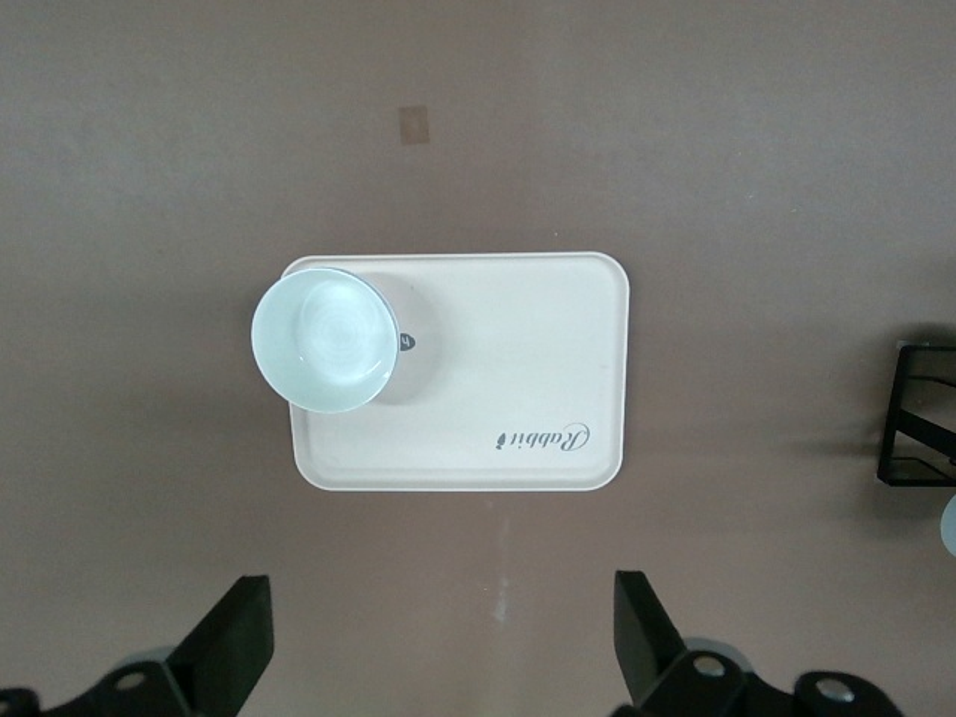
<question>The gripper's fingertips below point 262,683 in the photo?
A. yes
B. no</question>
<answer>B. no</answer>
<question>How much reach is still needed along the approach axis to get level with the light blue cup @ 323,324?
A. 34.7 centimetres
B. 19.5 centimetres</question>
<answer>A. 34.7 centimetres</answer>
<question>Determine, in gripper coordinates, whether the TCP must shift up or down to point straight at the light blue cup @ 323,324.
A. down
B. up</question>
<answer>B. up</answer>
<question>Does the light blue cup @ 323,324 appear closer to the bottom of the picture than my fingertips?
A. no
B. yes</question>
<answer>A. no</answer>
